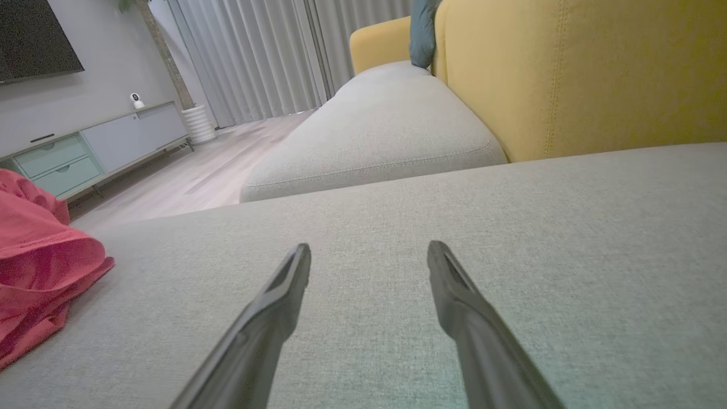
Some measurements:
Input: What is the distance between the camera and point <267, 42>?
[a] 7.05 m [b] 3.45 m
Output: b
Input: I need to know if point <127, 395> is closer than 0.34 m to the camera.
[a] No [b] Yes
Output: b
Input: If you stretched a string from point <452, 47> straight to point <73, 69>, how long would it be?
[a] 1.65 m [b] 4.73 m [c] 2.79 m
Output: c
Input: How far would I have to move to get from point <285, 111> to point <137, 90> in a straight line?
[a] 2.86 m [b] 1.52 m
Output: b
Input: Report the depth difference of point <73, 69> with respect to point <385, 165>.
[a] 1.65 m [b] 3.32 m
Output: a
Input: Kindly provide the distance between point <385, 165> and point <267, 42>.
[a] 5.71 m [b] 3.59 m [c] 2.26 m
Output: b
